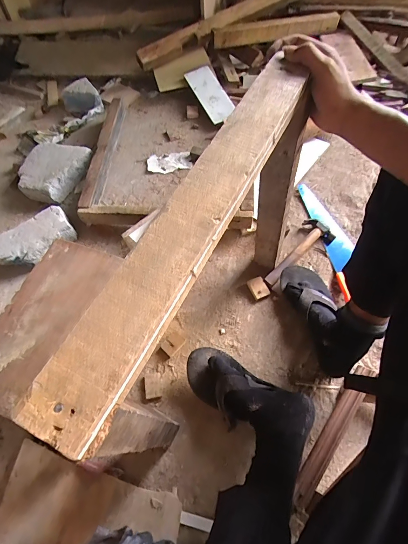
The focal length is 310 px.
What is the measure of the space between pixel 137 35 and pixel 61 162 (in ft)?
2.68

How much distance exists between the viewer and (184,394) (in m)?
0.70

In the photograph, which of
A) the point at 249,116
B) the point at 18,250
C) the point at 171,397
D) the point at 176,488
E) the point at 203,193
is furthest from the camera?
the point at 18,250

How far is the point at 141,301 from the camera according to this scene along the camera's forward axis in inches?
9.52

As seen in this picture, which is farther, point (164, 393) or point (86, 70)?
point (86, 70)

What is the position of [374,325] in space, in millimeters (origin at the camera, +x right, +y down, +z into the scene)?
(325, 102, 592)

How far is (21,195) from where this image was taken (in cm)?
102.9

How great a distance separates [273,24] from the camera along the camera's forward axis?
115.8 cm

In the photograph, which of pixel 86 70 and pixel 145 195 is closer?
pixel 145 195

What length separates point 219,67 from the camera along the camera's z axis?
118.9cm

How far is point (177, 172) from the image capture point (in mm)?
1012

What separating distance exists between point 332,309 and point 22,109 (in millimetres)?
1312

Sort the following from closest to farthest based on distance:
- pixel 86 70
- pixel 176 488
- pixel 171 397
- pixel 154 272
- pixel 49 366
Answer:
pixel 49 366 < pixel 154 272 < pixel 176 488 < pixel 171 397 < pixel 86 70

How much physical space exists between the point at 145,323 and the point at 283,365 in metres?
0.57

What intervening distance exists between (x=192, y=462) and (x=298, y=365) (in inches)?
12.34

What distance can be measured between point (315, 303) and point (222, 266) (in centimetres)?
26.0

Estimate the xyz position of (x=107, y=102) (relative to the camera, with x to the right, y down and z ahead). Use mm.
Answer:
(-366, -644, 1181)

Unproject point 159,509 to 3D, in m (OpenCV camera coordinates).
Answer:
(-0.083, 0.445, 0.583)

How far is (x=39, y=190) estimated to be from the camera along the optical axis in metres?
0.93

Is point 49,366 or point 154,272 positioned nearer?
point 49,366

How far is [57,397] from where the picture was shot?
0.21 meters

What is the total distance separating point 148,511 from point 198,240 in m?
0.58

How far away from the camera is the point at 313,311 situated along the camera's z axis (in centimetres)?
72.8
